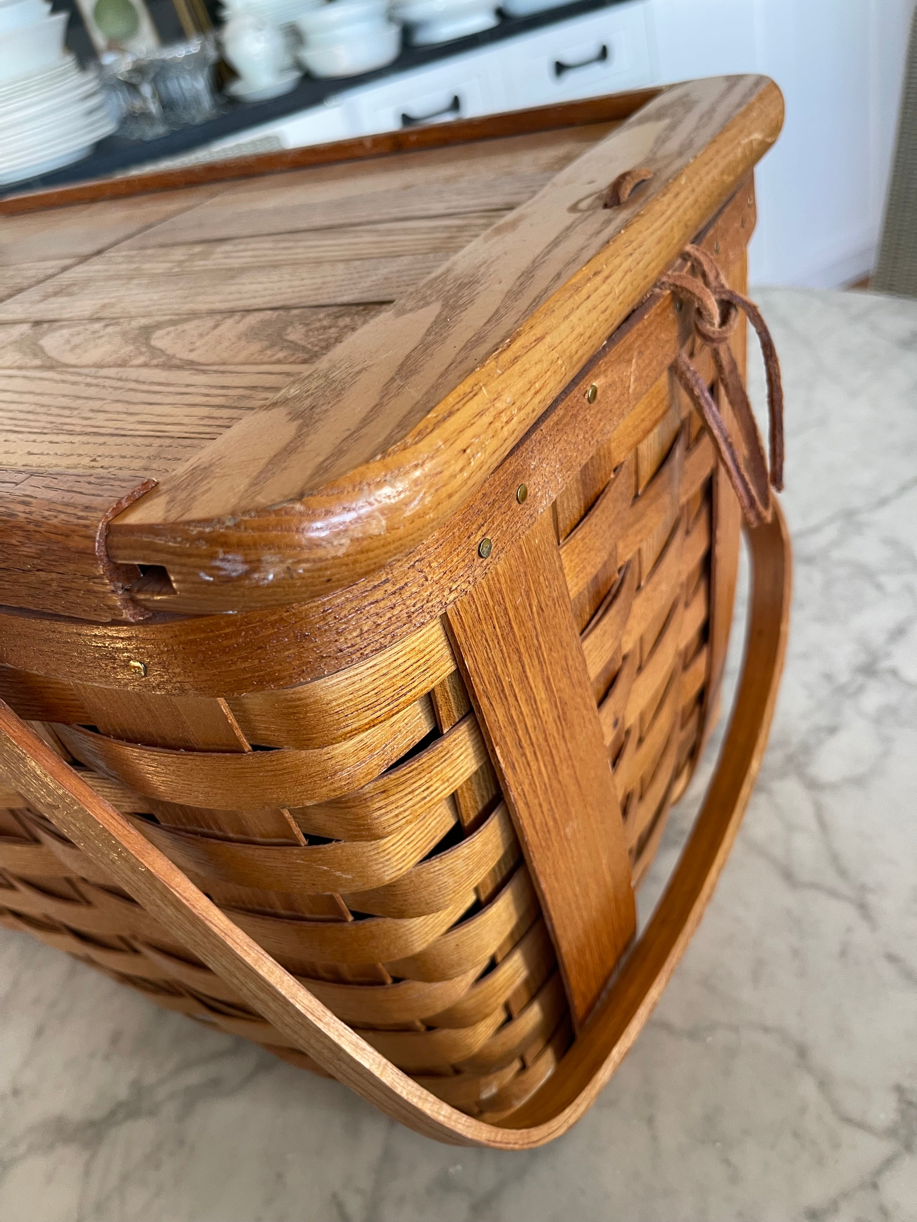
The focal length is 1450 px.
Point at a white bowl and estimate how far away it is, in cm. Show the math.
Pixel: (354, 53)
Edge pixels: (302, 65), (400, 41)
Size in the image = sqrt((400 - 302)^2 + (65 - 41)^2) = 101 px
Physical size ≈ 16.0 cm
Depth = focal length * physical size / size in the image = 1450 * 16.0 / 101 = 229.7 cm
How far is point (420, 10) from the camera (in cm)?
236.0
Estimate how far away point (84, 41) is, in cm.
247.1
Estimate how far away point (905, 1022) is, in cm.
125.9
